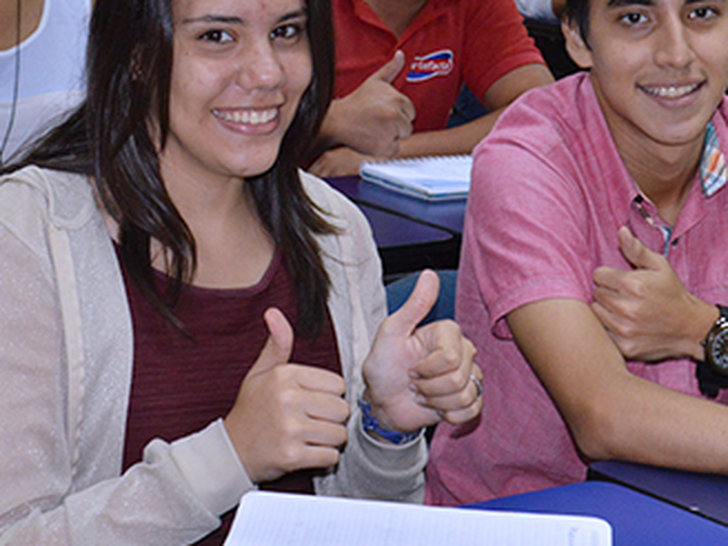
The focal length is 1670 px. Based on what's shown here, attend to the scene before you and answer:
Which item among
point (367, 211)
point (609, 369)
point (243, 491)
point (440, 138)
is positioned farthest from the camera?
point (440, 138)

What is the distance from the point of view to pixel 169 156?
154cm

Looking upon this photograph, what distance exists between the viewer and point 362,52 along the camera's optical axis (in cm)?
325

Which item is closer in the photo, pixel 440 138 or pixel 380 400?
pixel 380 400

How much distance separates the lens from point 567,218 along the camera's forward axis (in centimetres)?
173

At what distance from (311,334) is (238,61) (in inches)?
10.6

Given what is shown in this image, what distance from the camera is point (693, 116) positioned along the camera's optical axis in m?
1.79

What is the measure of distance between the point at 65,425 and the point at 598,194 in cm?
67

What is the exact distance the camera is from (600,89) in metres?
1.85

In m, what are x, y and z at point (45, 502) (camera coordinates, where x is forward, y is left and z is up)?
(1.36, 0.26, -0.19)

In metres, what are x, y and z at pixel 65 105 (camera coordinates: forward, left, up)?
(2.79, 0.50, 0.28)

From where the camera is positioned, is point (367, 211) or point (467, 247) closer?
point (467, 247)

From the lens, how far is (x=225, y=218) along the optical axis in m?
1.57

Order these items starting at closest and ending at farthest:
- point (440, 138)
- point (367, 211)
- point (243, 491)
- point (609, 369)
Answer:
point (243, 491), point (609, 369), point (367, 211), point (440, 138)

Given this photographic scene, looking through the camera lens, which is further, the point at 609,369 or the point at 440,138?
the point at 440,138

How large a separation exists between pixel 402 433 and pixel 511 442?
0.32 meters

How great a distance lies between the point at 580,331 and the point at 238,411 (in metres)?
0.43

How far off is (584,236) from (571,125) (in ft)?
0.46

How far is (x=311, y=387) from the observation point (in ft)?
4.36

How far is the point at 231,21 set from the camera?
1478 mm

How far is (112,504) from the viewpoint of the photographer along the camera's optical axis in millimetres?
1322

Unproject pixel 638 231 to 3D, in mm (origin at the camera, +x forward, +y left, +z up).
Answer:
(1825, -295, 45)

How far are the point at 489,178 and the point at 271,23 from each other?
1.19 feet
